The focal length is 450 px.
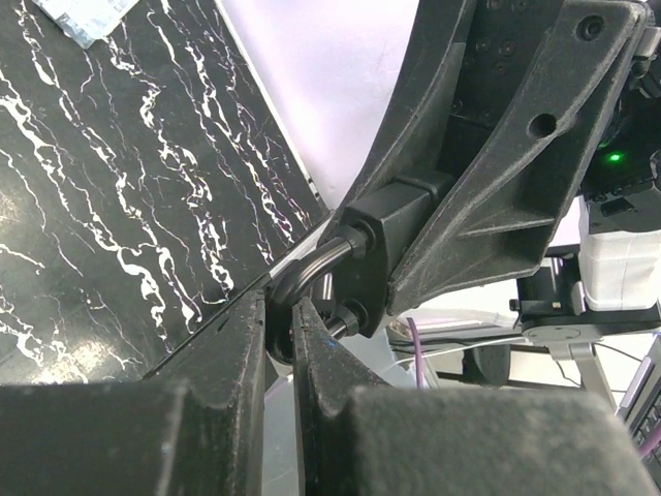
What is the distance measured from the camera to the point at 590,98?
0.530ft

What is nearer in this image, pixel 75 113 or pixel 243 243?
pixel 75 113

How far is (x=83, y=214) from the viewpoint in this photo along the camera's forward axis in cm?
46.0

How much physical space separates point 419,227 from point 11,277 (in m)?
0.404

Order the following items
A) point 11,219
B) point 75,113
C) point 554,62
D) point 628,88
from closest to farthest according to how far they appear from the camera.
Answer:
point 554,62 < point 628,88 < point 11,219 < point 75,113

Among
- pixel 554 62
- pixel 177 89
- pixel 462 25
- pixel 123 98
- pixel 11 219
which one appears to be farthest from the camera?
pixel 177 89

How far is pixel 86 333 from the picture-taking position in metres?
0.436

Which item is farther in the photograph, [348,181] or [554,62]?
[348,181]

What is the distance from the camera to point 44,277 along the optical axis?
41.6cm

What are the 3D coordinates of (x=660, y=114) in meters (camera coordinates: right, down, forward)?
(0.167, -0.068, 0.243)

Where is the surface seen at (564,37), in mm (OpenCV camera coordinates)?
(77, -70, 155)

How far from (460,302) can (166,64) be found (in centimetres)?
49.6

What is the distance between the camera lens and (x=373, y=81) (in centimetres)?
71.3

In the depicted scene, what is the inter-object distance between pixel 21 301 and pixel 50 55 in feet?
0.911

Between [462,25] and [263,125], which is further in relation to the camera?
[263,125]

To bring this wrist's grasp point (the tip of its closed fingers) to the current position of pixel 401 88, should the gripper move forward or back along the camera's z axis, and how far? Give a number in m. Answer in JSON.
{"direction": "forward", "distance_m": 0.040}

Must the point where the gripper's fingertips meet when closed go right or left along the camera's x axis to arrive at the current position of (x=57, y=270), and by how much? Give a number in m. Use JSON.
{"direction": "left", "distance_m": 0.260}

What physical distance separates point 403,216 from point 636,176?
173mm

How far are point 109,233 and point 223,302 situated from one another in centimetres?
17.5

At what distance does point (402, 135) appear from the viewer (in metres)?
0.181

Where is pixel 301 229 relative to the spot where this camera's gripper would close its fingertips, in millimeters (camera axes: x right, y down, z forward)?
(-34, -50, 607)

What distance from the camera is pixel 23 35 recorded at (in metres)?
0.450

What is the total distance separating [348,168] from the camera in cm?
81.2

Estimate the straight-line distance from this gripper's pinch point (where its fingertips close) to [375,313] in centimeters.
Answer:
3.6

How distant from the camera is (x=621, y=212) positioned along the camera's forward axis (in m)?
0.271

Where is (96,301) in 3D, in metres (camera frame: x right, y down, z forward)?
(-0.250, 0.057, 0.453)

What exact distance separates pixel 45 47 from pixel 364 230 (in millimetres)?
502
